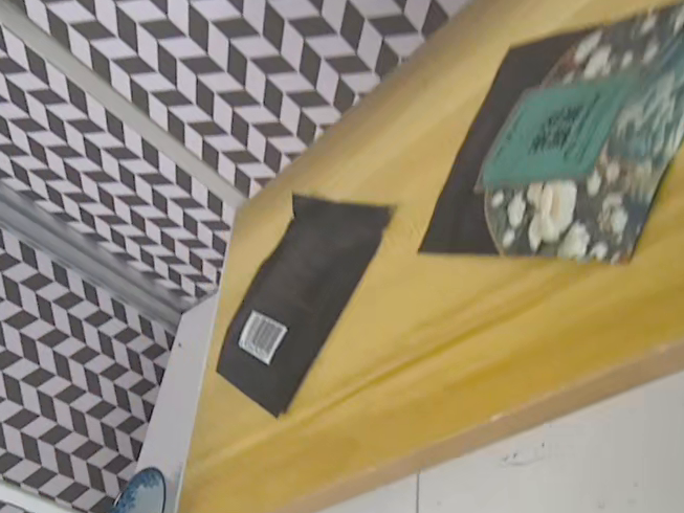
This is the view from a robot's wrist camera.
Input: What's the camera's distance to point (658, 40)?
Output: 21.5cm
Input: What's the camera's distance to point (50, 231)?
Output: 79.1cm
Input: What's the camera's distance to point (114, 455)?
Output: 77.0cm
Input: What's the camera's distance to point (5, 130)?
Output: 72.0cm
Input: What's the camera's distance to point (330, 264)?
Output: 28.0cm
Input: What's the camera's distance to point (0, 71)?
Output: 66.5cm
